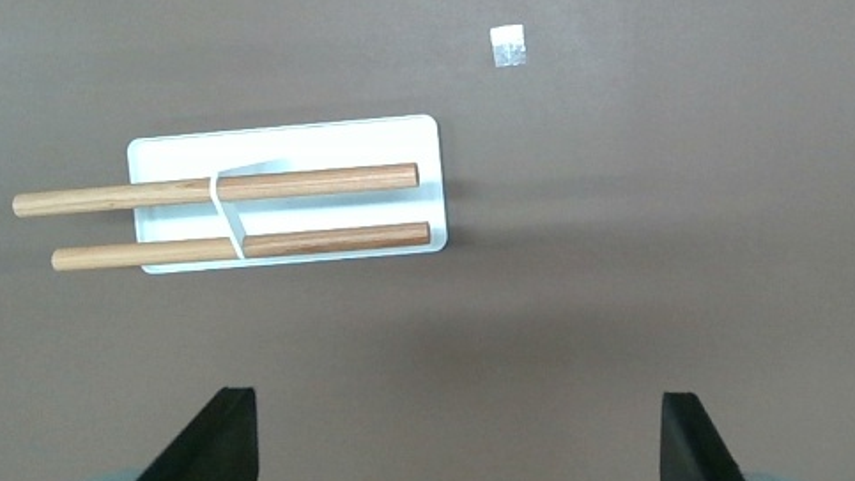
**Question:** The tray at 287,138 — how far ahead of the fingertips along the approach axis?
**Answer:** 37.1 cm

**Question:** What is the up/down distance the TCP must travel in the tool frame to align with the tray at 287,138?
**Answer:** 3.5 cm up

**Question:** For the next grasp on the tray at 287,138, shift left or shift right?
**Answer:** left

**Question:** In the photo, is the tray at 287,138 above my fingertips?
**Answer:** yes

